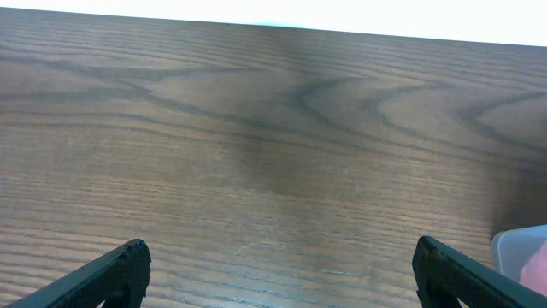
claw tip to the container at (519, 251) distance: 0.276 m
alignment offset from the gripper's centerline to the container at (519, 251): right: 0.222 m; down: 0.116 m
